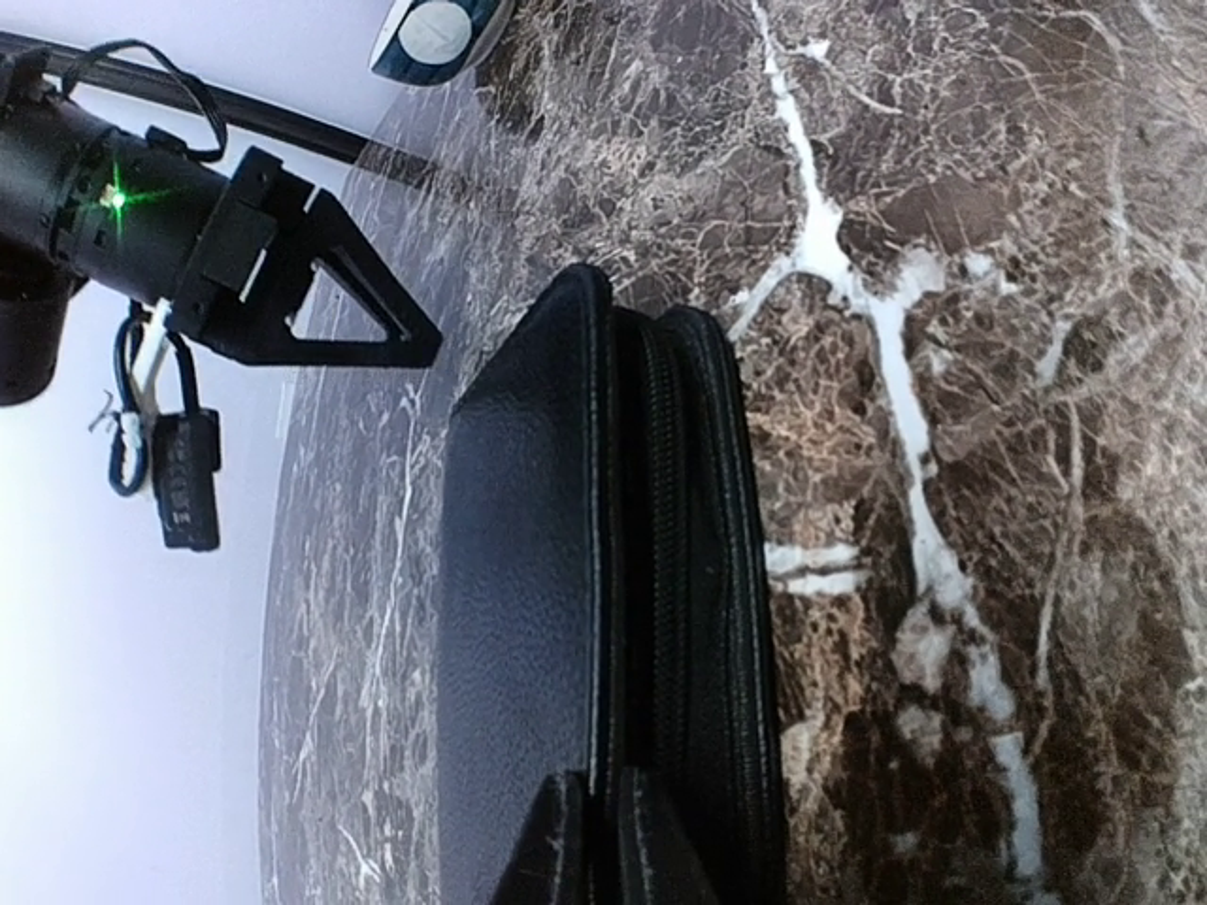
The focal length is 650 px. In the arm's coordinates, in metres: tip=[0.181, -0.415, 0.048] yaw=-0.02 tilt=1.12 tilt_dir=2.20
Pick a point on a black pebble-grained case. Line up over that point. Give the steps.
Black pebble-grained case: pixel (610, 734)
Where the gripper would land: (691, 784)
Gap right in the image ≈ 0.005 m (measured in the arm's xy plane; from this camera angle, the point appears left of the landing spot)
Gap up in the image ≈ 0.010 m
Image right, in the arm's axes = (cos(yaw), sin(yaw)) = (cos(-0.02), sin(-0.02)) = (1.000, -0.020)
Image up, in the arm's axes = (-sin(yaw), cos(yaw)) = (0.020, 1.000)
Move = gap right × image right + gap up × image up = 0.005 × (1.000, -0.020) + 0.010 × (0.020, 1.000) = (0.005, 0.010) m
New position = tip + move = (0.181, -0.415) + (0.005, 0.010) = (0.186, -0.405) m
Length of the move = √(0.005² + 0.010²) = 0.011 m
Lined up before moving (within 0.02 m)? 0.011 < 0.02, so yes
